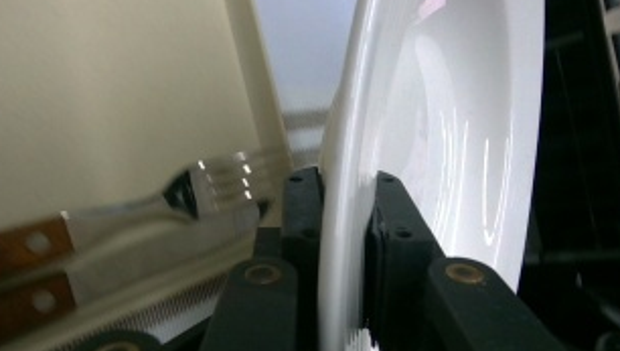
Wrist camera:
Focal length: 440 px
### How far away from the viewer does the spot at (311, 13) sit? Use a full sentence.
Seen from the camera, the spot at (311, 13) lies at a depth of 292 mm.

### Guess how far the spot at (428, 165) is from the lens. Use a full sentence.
The estimated depth of the spot at (428, 165) from the camera is 185 mm.

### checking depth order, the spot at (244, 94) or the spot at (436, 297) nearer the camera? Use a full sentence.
Comparing the spot at (244, 94) and the spot at (436, 297), the smaller distance from the camera belongs to the spot at (436, 297).

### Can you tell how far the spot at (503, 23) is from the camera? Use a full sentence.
From where the picture was taken, the spot at (503, 23) is about 186 mm away.

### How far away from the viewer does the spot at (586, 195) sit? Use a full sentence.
Along the camera's viewing axis, the spot at (586, 195) is 1736 mm out.

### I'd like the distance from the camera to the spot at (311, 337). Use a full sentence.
The camera is separated from the spot at (311, 337) by 78 mm.

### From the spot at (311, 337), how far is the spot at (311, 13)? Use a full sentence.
Measured point to point, the spot at (311, 337) and the spot at (311, 13) are 254 mm apart.

